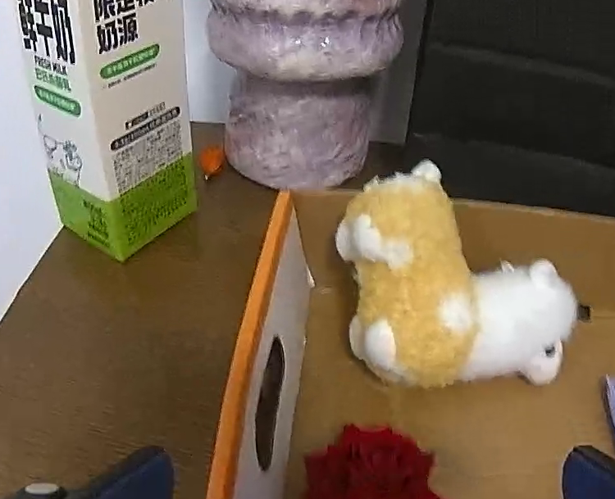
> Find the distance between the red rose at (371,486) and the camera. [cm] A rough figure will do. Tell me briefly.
Somewhere near 23 centimetres.
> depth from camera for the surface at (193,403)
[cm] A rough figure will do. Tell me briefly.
Roughly 30 centimetres from the viewpoint.
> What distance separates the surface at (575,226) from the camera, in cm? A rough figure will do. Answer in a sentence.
I'd estimate 32 centimetres.
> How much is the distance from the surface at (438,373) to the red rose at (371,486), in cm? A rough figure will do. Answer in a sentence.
My estimate is 7 centimetres.
